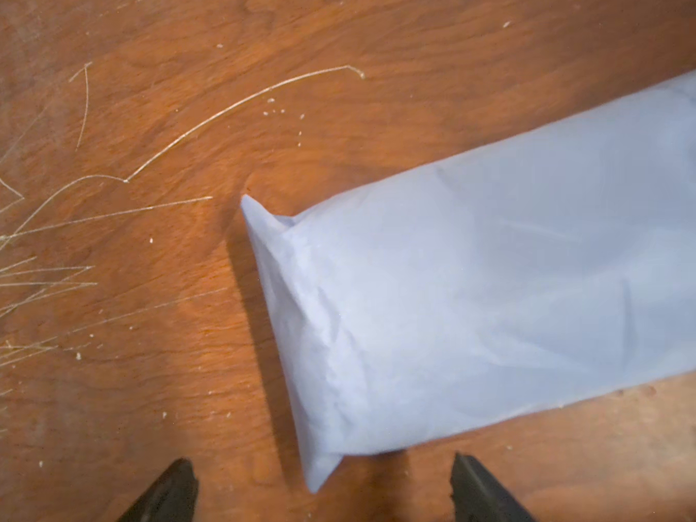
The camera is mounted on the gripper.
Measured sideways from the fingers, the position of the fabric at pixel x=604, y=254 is 89 millimeters to the right.
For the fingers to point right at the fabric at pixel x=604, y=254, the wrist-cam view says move up.
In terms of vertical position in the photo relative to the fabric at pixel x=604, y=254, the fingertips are further down.
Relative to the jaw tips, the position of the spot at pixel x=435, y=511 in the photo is lower.
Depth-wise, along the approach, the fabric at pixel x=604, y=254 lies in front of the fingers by 40 millimeters.
